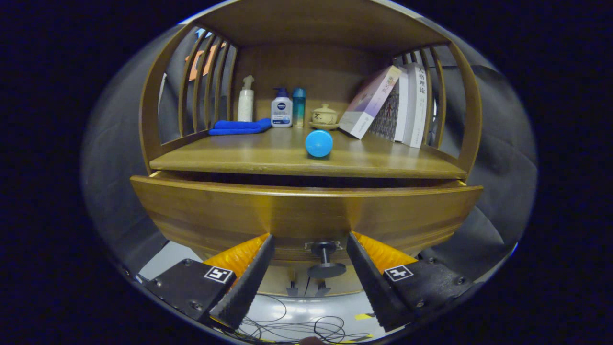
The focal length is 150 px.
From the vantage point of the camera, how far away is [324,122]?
38.0 cm

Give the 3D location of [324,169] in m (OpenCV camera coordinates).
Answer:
(0.013, -0.006, 0.149)

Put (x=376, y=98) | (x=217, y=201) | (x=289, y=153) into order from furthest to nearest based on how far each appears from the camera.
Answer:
1. (x=376, y=98)
2. (x=289, y=153)
3. (x=217, y=201)

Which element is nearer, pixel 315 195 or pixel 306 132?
pixel 315 195

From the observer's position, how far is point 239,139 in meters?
0.261

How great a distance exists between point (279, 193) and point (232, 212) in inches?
2.11

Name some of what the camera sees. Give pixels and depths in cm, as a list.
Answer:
- blue ball [319,143]: 16.1 cm
- lotion bottle [281,109]: 38.4 cm
- countertop [268,160]: 15.5 cm
- white pump bottle [245,99]: 36.0 cm
- small lidded pot [324,116]: 37.2 cm
- wooden cabinet drawer [306,215]: 12.7 cm

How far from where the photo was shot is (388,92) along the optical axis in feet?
0.846

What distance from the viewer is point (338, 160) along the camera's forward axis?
0.167 m

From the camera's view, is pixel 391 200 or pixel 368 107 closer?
pixel 391 200

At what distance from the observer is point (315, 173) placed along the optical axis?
0.489ft

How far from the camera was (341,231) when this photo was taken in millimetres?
137

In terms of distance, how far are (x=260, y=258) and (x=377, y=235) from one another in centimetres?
12.0

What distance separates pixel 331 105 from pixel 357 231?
0.424 meters

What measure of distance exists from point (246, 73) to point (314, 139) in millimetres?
435

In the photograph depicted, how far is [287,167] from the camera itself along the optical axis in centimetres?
14.7

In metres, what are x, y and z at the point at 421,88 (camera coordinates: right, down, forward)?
(0.263, -0.236, 0.231)

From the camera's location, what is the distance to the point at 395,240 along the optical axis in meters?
0.150
